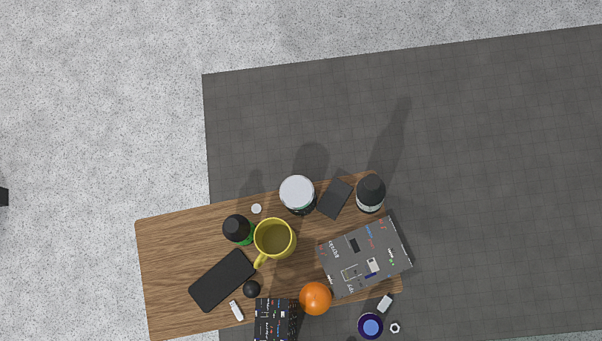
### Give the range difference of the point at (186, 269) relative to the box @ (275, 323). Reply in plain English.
The point at (186, 269) is 0.21 m farther back.

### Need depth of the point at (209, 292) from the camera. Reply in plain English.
That's 1.30 m.

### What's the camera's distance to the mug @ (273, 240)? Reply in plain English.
Maybe 1.31 m.

